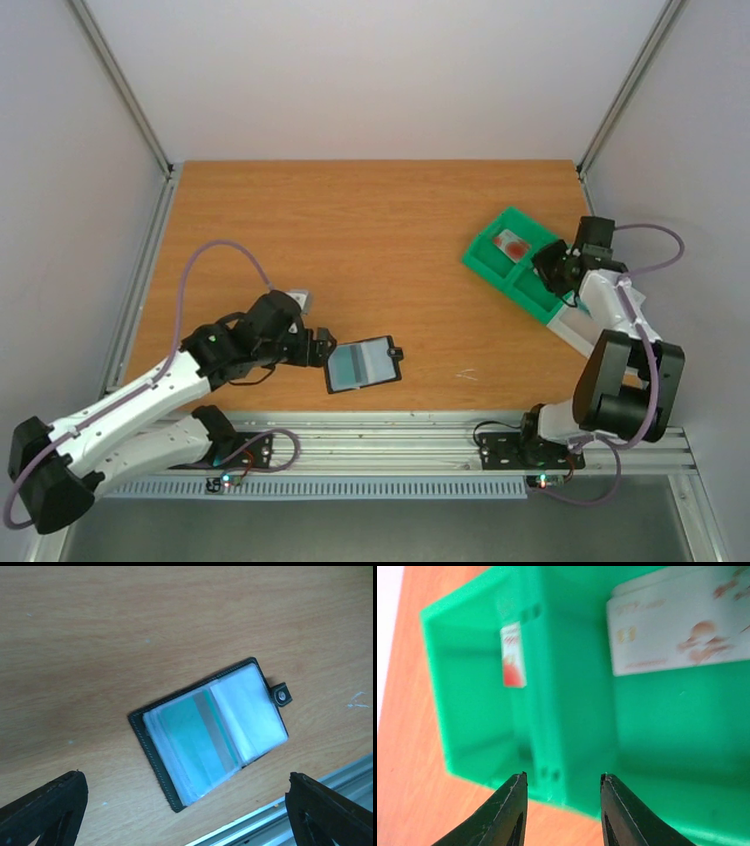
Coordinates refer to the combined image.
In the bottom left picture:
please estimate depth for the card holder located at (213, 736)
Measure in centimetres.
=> 22.6 centimetres
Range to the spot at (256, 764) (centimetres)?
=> 25.3 centimetres
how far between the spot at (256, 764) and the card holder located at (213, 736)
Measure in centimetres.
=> 6.8 centimetres
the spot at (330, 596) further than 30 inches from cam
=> no
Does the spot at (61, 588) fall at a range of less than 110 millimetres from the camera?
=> no
